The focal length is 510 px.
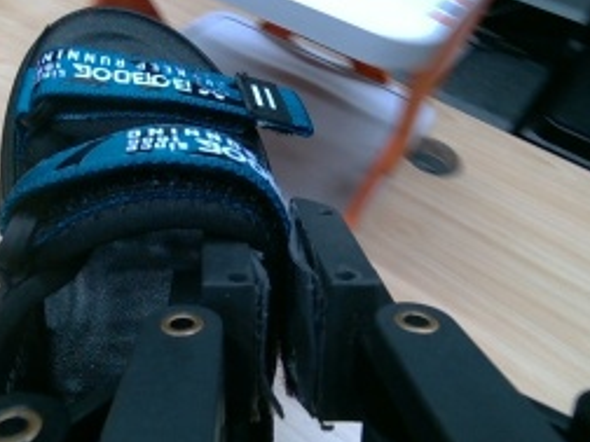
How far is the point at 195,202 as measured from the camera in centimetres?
8.6

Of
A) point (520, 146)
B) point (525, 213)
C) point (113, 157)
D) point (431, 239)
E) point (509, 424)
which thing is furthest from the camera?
point (520, 146)

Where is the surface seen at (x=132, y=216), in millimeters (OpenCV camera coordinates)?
(-27, -1, 83)

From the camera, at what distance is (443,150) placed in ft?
1.472

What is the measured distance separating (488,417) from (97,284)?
0.206ft

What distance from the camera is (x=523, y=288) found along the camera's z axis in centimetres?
36.6

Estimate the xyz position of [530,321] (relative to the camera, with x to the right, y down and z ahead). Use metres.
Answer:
(0.147, 0.063, 0.348)

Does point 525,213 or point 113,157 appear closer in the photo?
point 113,157

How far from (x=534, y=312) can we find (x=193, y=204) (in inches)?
12.76

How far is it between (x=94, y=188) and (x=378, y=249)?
0.291 m

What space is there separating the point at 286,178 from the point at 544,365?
197 mm

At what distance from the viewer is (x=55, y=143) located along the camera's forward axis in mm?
93

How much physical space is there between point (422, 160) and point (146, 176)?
0.374 m

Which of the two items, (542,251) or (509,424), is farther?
(542,251)

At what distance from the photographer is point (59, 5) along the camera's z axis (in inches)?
18.94

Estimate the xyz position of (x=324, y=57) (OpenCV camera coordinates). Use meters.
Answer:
(0.027, -0.158, 0.493)

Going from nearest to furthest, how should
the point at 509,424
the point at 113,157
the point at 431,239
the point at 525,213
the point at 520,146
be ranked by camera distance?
1. the point at 509,424
2. the point at 113,157
3. the point at 431,239
4. the point at 525,213
5. the point at 520,146

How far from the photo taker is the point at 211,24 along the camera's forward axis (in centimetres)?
49.7

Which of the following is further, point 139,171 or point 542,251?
point 542,251

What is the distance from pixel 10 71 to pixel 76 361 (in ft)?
1.325

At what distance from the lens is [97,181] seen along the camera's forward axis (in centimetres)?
8.4

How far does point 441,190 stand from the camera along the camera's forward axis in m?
0.413

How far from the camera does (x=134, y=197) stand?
0.275ft
